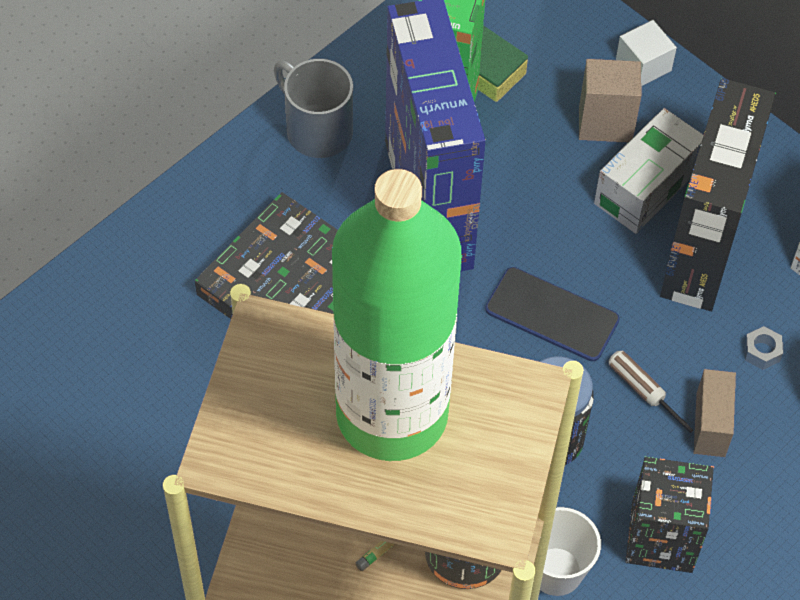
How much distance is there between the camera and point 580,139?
7.760ft

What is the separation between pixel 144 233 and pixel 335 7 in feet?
4.400

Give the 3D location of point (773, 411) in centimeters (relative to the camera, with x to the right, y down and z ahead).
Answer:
(40.9, 12.2, 218.7)

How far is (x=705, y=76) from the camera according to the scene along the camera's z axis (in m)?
2.417

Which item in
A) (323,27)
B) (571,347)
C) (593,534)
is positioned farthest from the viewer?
(323,27)

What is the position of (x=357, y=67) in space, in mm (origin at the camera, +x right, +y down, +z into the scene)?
(-51, -281, 2416)

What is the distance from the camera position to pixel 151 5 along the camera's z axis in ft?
11.614

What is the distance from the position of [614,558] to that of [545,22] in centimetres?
71.2

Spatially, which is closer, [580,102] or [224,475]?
[224,475]

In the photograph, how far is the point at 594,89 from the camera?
2.289 m

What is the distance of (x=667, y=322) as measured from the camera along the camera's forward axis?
2.242 m

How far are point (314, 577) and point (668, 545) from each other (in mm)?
437

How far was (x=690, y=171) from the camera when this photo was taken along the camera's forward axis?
2321 millimetres

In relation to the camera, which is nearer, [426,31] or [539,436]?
[539,436]

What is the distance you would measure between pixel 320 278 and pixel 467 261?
6.63 inches

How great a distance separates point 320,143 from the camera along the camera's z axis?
91.42 inches

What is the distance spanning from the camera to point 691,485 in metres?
2.013
